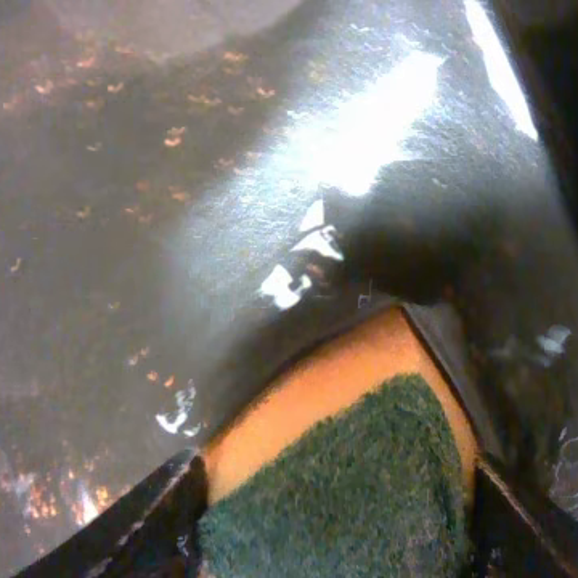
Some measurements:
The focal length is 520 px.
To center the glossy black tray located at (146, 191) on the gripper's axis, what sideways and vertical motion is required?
3.9 cm to the left, 4.4 cm up.
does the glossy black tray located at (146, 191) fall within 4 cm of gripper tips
No.
